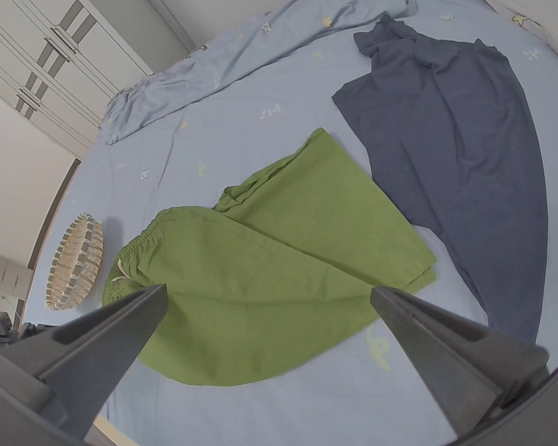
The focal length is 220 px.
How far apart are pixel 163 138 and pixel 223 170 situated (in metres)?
0.34

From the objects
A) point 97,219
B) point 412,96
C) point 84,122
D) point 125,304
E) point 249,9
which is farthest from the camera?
point 84,122

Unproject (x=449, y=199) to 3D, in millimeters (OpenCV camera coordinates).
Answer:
(206, -21, 234)

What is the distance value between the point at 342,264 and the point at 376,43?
467mm

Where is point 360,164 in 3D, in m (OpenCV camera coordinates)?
(0.124, -0.084, 0.318)

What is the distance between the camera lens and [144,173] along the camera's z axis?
0.57 meters

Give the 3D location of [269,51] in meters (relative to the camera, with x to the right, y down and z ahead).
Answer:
(-0.023, -0.489, 0.526)

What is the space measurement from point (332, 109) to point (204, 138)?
31.9cm

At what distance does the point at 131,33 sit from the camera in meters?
0.82

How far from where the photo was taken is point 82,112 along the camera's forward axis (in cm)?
120.8

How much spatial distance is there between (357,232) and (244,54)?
62.2 centimetres

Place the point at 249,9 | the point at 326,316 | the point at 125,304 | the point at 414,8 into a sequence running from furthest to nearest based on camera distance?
1. the point at 249,9
2. the point at 414,8
3. the point at 326,316
4. the point at 125,304

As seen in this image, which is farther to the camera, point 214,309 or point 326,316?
point 214,309

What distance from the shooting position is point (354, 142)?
33.7 cm

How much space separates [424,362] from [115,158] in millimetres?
1010

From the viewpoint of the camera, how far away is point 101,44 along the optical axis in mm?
778

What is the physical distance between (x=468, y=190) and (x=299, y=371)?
29.3 centimetres

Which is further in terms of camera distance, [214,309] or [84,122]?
[84,122]

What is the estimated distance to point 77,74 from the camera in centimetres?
91.3

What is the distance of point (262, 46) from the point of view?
52.9 cm

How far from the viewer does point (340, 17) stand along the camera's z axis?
45.5 centimetres

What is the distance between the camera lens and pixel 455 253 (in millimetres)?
214

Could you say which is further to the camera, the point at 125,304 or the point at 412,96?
the point at 412,96
